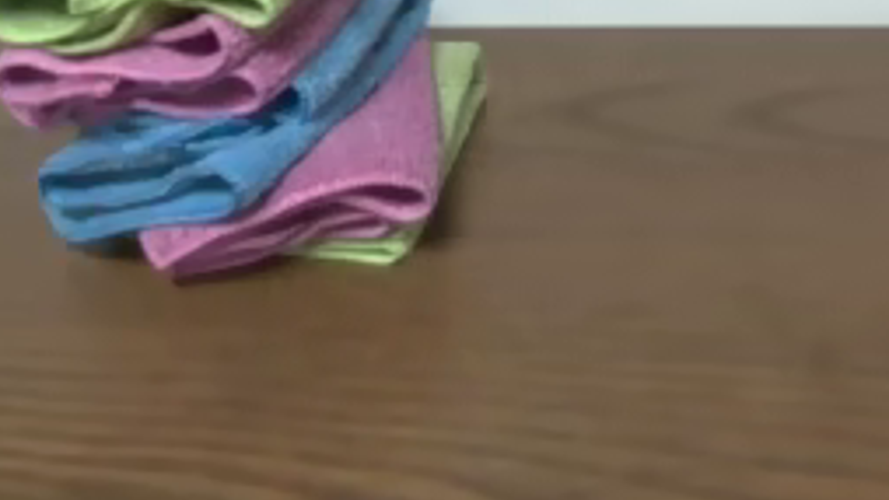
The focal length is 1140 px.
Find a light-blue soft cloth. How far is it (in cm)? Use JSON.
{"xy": [155, 169], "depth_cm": 40.5}
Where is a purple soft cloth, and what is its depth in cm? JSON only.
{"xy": [201, 71], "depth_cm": 38.9}
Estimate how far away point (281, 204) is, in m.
0.400
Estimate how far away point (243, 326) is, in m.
0.409
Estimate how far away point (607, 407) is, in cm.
36.4
